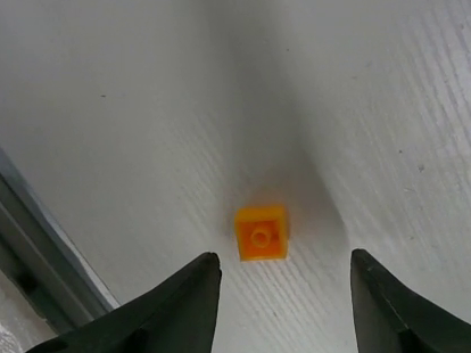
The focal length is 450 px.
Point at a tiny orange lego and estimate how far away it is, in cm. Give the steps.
Position in the image: (262, 232)
Opposite edges: (261, 205), (263, 260)
Size in the image = √((263 − 261)² + (260 − 205)²) = 55 px
Real size ≈ 1.9 cm
Depth = focal length × real size ÷ size in the image = 450 × 1.9 ÷ 55 = 15.5 cm
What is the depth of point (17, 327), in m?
0.18
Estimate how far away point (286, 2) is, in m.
0.13
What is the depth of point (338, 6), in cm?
13.3
